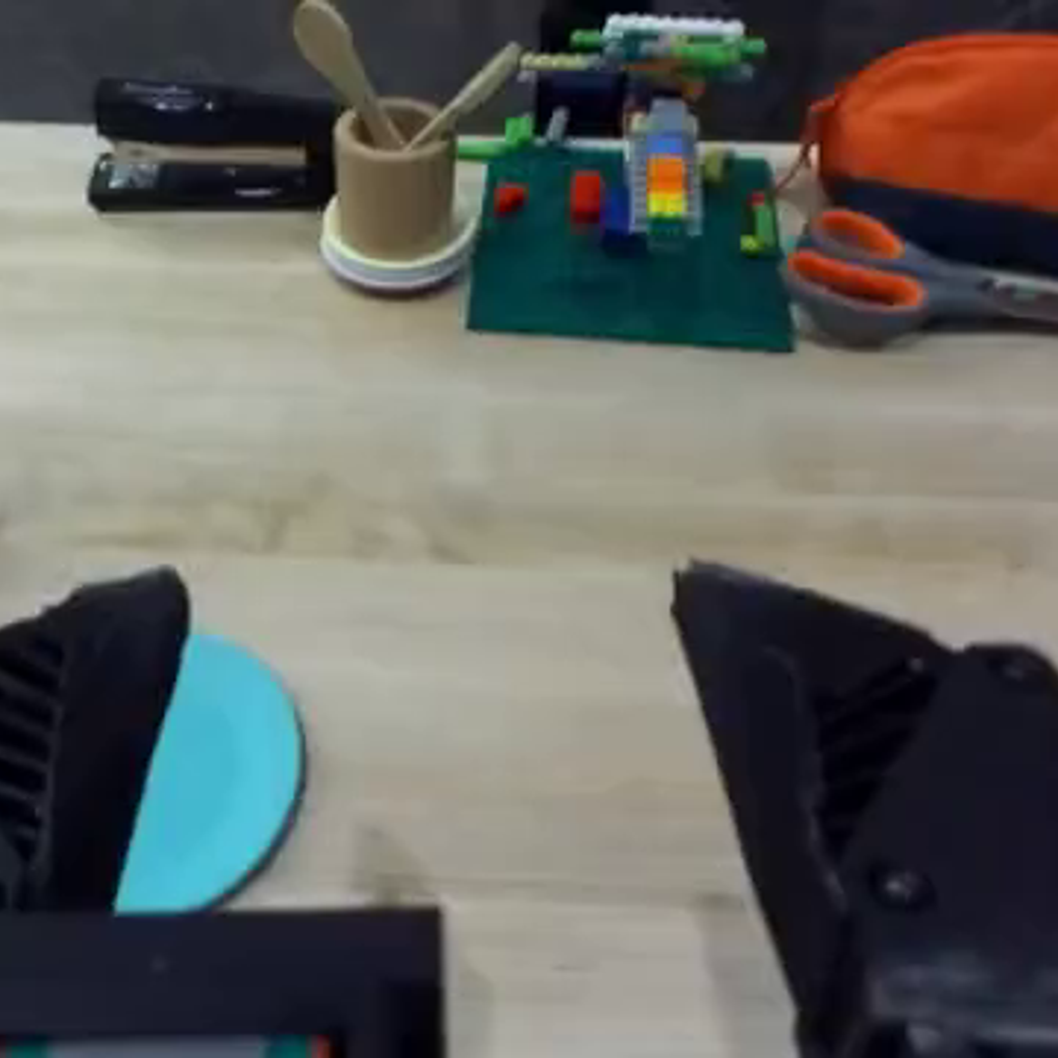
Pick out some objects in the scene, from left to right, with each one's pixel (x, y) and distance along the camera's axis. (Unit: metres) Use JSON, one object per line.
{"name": "black stapler", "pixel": [171, 145], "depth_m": 0.567}
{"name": "light blue plate", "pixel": [224, 783], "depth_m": 0.380}
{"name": "wooden cup", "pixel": [392, 204], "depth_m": 0.513}
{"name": "white coaster", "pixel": [436, 268], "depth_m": 0.536}
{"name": "wooden spoon", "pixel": [504, 63], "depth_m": 0.478}
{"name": "green lego baseplate", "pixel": [536, 271], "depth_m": 0.552}

